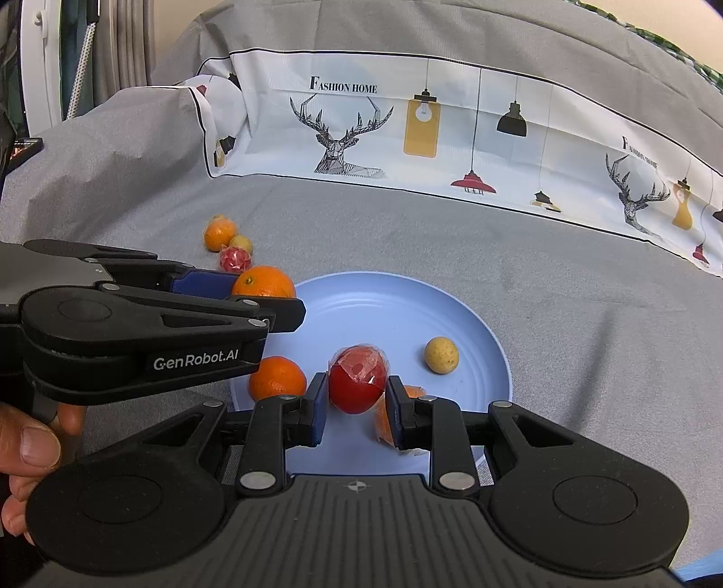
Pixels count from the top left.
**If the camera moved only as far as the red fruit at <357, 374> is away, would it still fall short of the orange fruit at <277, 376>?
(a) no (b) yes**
(b) yes

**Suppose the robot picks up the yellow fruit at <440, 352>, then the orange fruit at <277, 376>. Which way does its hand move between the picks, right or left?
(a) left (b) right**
(a) left

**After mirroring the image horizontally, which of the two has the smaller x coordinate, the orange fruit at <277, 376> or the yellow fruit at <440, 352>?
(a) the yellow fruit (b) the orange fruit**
(a) the yellow fruit

